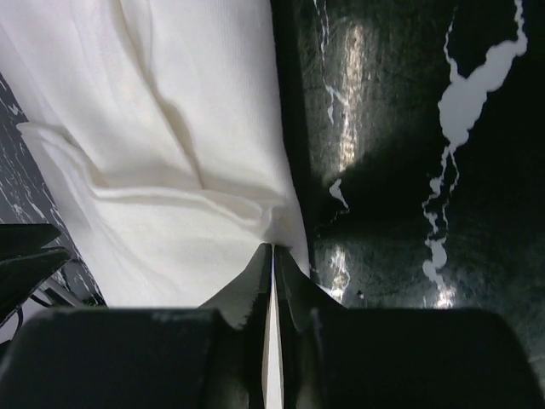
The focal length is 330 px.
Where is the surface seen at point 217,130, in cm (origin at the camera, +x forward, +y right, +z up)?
(13.3, -2.3, 3.1)

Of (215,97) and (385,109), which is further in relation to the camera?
(215,97)

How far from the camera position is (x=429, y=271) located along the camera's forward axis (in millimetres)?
120

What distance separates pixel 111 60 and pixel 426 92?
0.123 metres

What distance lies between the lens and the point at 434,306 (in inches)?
5.00

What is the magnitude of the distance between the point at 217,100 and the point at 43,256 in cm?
21.2

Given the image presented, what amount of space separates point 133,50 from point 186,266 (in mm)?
112

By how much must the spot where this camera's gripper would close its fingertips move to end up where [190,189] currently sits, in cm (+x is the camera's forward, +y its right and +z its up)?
(0.5, -3.8, 2.8)

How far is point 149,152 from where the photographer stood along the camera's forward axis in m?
0.159

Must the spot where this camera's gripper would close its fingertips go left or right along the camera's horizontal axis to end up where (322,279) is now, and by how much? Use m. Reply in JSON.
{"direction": "right", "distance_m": 0.023}

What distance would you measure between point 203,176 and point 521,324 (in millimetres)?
132

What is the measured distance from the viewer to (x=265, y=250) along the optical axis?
135 mm

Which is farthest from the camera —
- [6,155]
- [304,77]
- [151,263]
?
[6,155]

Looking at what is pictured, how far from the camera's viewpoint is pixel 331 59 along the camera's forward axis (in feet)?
0.335

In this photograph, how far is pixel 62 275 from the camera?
479mm

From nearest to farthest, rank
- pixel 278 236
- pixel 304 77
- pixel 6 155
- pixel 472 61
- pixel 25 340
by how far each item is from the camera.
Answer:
pixel 25 340
pixel 472 61
pixel 304 77
pixel 278 236
pixel 6 155

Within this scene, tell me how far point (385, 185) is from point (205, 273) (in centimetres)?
11.4

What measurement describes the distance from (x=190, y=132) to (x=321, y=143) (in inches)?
2.26

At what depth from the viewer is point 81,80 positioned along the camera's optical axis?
156mm

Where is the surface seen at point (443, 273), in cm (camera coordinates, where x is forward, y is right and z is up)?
(11.7, 5.9, -2.3)

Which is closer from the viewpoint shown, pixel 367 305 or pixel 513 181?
pixel 513 181

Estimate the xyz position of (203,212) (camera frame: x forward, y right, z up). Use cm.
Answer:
(15.6, -3.4, -0.2)

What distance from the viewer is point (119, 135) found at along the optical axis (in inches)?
6.43

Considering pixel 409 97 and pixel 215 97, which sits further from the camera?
pixel 215 97

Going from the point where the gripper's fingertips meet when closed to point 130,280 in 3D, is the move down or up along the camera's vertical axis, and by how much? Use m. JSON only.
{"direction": "down", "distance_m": 0.038}

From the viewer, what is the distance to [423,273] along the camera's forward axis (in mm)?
122

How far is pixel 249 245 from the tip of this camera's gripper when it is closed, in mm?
11
